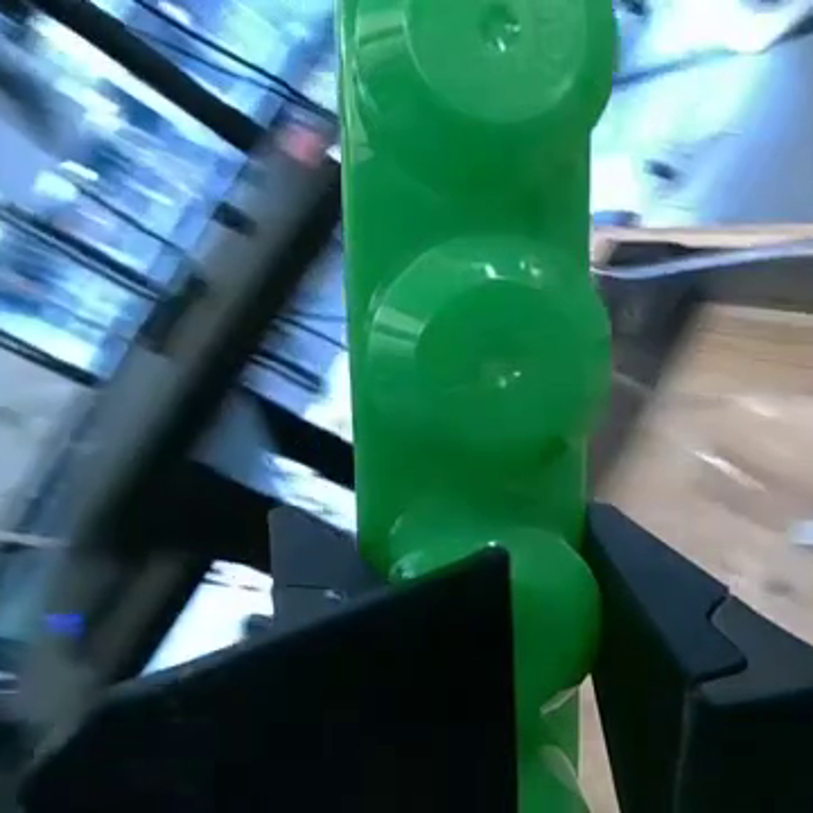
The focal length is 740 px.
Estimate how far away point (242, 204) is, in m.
0.70
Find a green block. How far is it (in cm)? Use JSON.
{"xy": [477, 296], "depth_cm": 7.9}
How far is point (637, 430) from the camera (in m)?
0.36
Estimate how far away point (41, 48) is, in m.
2.29
